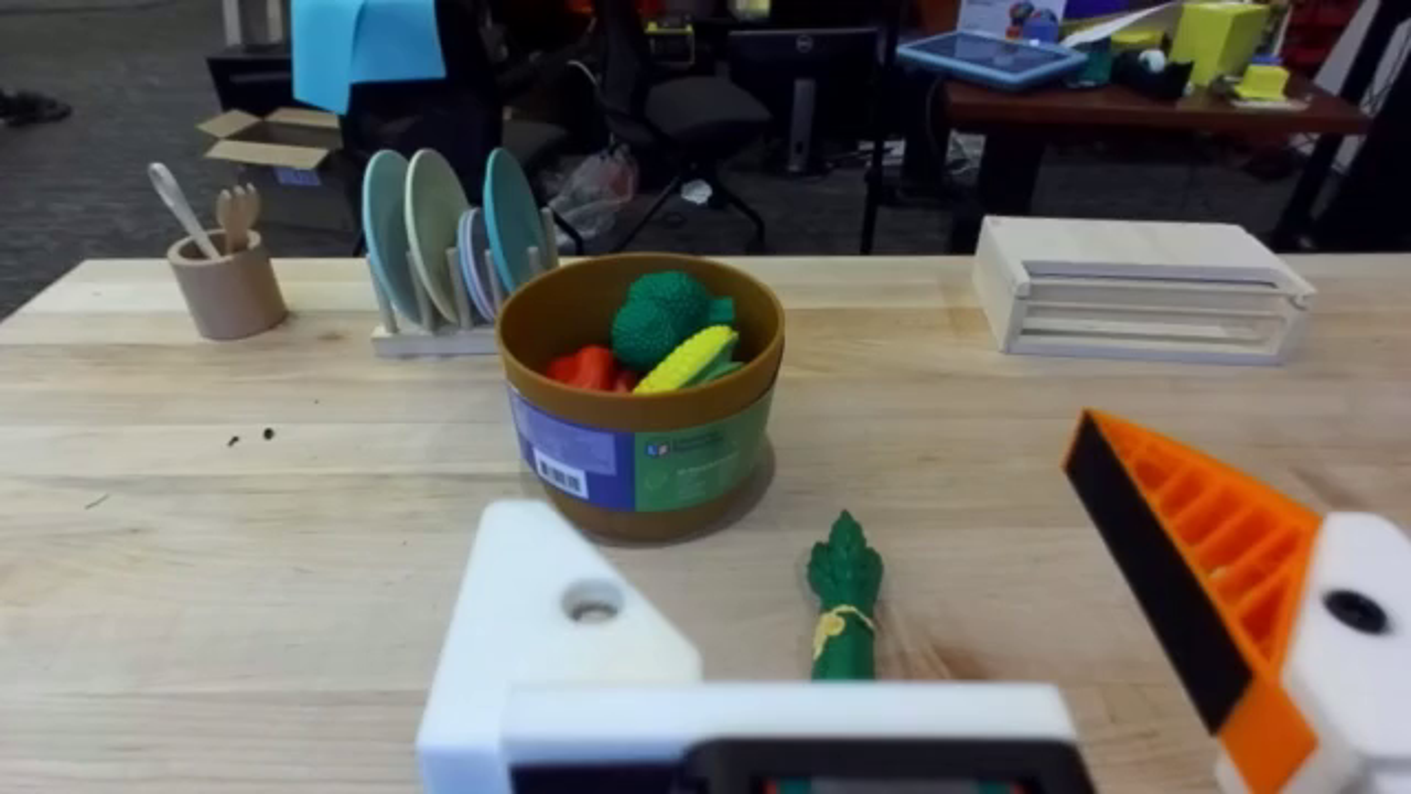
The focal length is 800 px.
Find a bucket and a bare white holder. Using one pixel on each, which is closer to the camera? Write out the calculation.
Bucket: pixel (644, 459), depth ≈ 35.8 cm
Bare white holder: pixel (448, 338), depth ≈ 53.6 cm
Compare the depths: 35.8 < 53.6
Answer: bucket
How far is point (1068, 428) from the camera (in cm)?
47.7
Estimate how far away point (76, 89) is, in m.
4.369
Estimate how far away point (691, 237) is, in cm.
280.1
